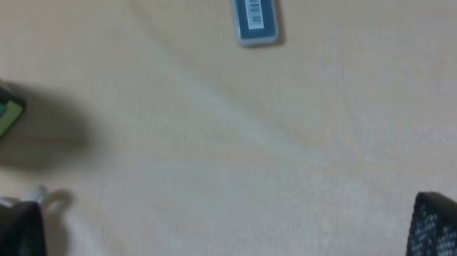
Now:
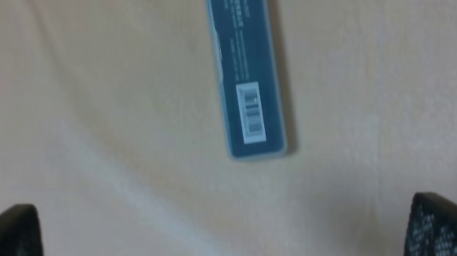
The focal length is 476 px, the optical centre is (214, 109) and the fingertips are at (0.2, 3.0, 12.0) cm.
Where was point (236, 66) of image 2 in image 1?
out of view
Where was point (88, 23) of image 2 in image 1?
out of view
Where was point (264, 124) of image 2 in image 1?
[262, 17]
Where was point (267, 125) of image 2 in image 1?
[265, 18]
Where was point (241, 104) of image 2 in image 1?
[247, 3]
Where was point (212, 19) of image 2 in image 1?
out of view
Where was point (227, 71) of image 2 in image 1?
out of view
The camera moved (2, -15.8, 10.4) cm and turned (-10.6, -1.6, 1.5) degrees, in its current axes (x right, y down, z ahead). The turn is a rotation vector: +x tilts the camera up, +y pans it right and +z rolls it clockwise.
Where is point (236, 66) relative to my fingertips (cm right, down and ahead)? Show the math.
Match in image 1: out of view, so can't triangulate
Depth ≈ 27.0 cm
Right of the camera = (x − centre x) × depth ÷ focal length = (236 − 214) × 27.0 ÷ 476 = 1.2 cm
Down from the camera = (y − centre y) × depth ÷ focal length = (66 − 109) × 27.0 ÷ 476 = -2.4 cm
From the fingertips = (right, down, depth) − fingertips = (1.2, -2.4, 27.0) − (0.2, 3.0, 12.0) = (1.0, -5.4, 15.0) cm
Between the fingers? no
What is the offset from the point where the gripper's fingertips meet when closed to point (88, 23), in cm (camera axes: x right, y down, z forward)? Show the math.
Match in image 1: out of view, so can't triangulate
Depth ≈ 28.4 cm
Right of the camera = (x − centre x) × depth ÷ focal length = (88 − 214) × 28.4 ÷ 476 = -7.5 cm
Down from the camera = (y − centre y) × depth ÷ focal length = (23 − 109) × 28.4 ÷ 476 = -5.1 cm
From the fingertips = (right, down, depth) − fingertips = (-7.5, -5.1, 28.4) − (0.2, 3.0, 12.0) = (-7.7, -8.1, 16.4) cm
Between the fingers? no
